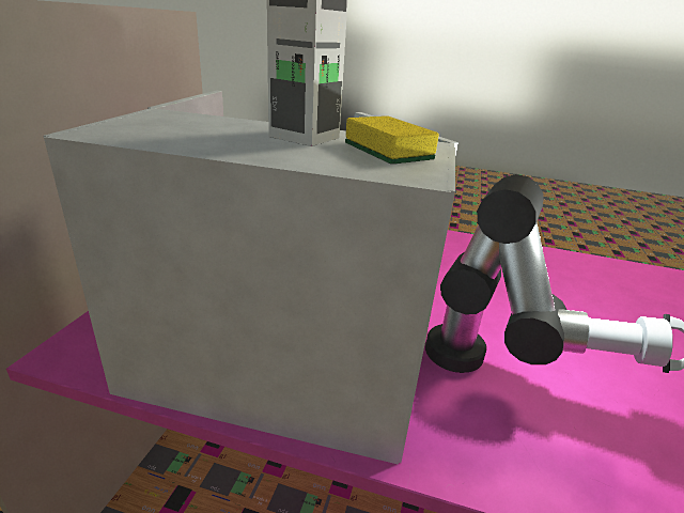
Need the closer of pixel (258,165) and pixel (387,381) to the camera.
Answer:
pixel (258,165)
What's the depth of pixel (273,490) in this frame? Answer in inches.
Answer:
56.4 inches
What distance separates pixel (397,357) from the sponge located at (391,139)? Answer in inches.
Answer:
10.5 inches
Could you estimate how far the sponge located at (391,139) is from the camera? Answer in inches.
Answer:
19.7 inches
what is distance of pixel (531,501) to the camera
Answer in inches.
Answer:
23.6 inches
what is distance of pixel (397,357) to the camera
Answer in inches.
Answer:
21.6 inches
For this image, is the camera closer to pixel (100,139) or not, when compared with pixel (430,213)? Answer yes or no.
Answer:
no
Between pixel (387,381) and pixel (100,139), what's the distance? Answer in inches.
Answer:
18.4 inches
